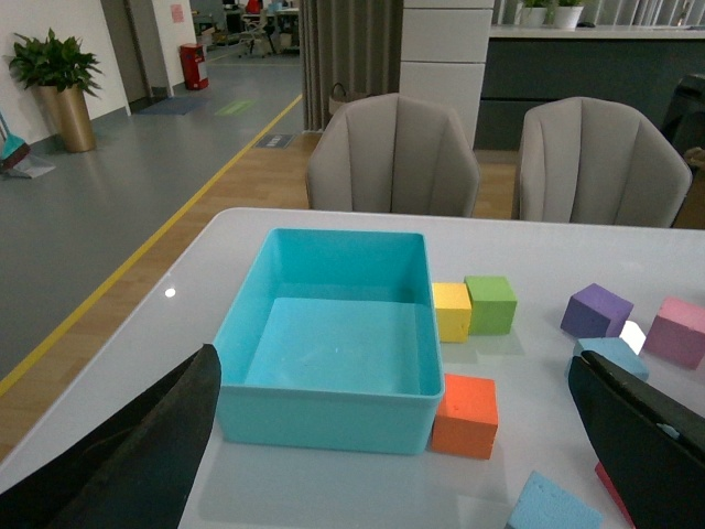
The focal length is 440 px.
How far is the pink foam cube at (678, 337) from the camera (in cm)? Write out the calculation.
Real size ≈ 7.9 cm
Edges: (670, 359), (692, 304)
Size in the image = √((692 − 670)² + (359 − 304)²) = 59 px
Depth = focal length × real size ÷ size in the image = 440 × 7.9 ÷ 59 = 58.9 cm
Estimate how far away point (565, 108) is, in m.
1.001
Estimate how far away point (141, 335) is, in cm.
62.8
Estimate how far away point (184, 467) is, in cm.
8.4
